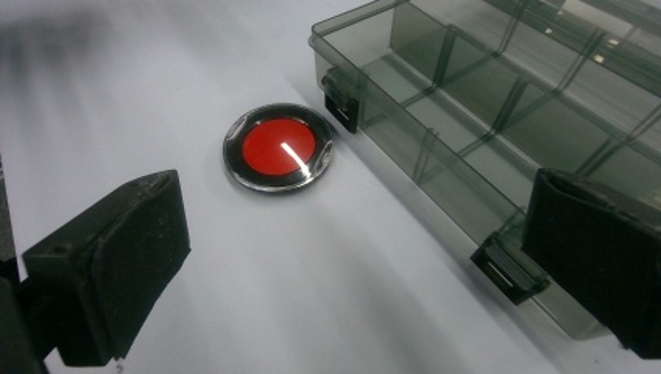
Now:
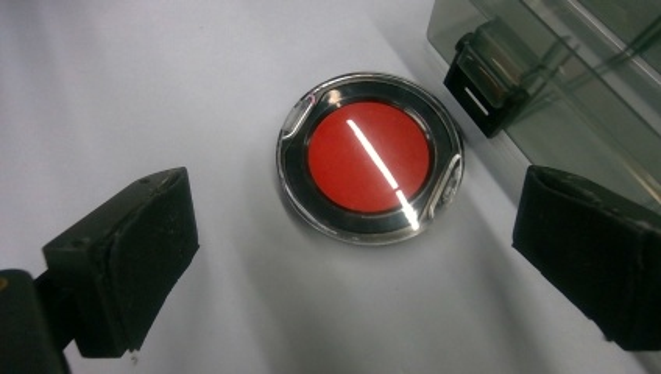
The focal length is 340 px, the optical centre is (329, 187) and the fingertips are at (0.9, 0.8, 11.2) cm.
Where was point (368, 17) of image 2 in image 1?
[283, 76]
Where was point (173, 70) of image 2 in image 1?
[161, 112]
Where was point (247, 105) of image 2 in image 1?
[206, 127]
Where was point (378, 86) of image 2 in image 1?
[284, 109]
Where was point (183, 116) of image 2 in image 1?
[166, 136]
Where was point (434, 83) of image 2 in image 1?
[320, 107]
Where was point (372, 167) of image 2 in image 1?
[282, 151]
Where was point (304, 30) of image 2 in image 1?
[243, 85]
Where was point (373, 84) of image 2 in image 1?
[281, 109]
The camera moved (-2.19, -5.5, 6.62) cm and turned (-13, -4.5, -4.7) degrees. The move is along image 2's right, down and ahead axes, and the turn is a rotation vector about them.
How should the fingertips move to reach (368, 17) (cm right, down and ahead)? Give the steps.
Match in image 1: (283, 76)
Lens distortion: small
Corrected for the turn = (283, 76) rotated by (13, 4.5, 4.7) degrees = (320, -20)
Parallax in x = 320 − 368 = -48 px
Pixels from centre = 320 − 329 = -9 px
Depth = (focal length × move right − pixels from centre × move ahead) ÷ parallax = (340 × (-2.19) − (-9) × 6.62) ÷ (-48) = (-744.6 − (-59.58)) ÷ (-48) = -685.02 ÷ (-48) = 14.3 cm
Right of the camera = (x − centre x) × depth ÷ focal length = (368 − 329) × 14.3 ÷ 340 = 1.6 cm
Down from the camera = (y − centre y) × depth ÷ focal length = (17 − 187) × 14.3 ÷ 340 = -7.2 cm
Offset = (right, down, depth) − fingertips = (1.6, -7.2, 14.3) − (0.9, 0.8, 11.2) = (0.7, -8.0, 3.1) cm
Would the fingertips close on that exact spot? no
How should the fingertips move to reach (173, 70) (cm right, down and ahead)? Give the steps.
Match in image 1: (161, 112)
Lens distortion: small
Corrected for the turn = (161, 112) rotated by (13, 4.5, 4.7) degrees = (191, 16)
Parallax in y = 16 − 70 = -54 px
Pixels from centre = 16 − 187 = -171 px
Depth = (focal length × move down − pixels from centre × move ahead) ÷ parallax = (340 × (-5.5) − (-171) × 6.62) ÷ (-54) = (-1870 − (-1132.02)) ÷ (-54) = -737.98 ÷ (-54) = 13.7 cm
Right of the camera = (x − centre x) × depth ÷ focal length = (173 − 329) × 13.7 ÷ 340 = -6.3 cm
Down from the camera = (y − centre y) × depth ÷ focal length = (70 − 187) × 13.7 ÷ 340 = -4.7 cm
Offset = (right, down, depth) − fingertips = (-6.3, -4.7, 13.7) − (0.9, 0.8, 11.2) = (-7.2, -5.5, 2.5) cm
Would the fingertips close on that exact spot? no
